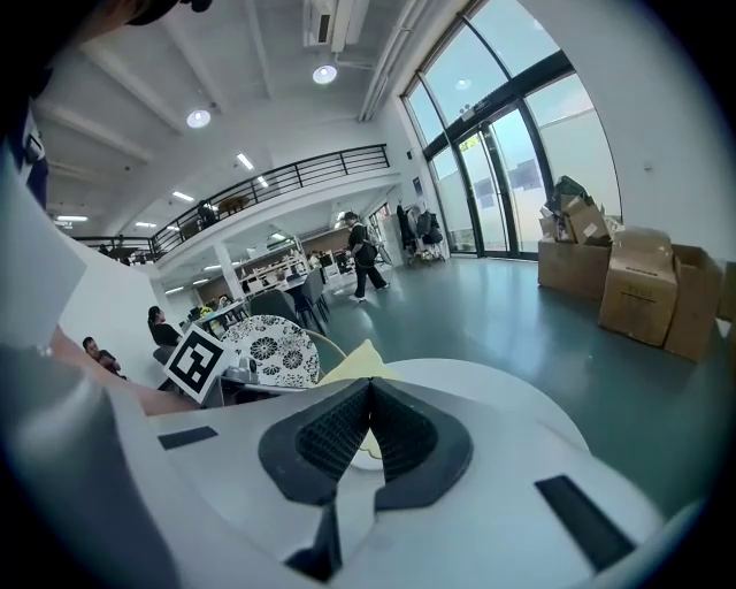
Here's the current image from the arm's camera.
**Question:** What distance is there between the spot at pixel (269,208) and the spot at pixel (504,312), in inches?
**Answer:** 193.8 in

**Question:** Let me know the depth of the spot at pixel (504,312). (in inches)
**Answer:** 57.9 in

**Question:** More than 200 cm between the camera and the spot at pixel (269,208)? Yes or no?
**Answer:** Yes

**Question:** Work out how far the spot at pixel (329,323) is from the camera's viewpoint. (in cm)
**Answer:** 276.9 cm

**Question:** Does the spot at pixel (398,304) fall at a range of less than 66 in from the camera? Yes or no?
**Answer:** No

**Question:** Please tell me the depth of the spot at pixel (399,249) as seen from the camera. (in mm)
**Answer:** 5054 mm

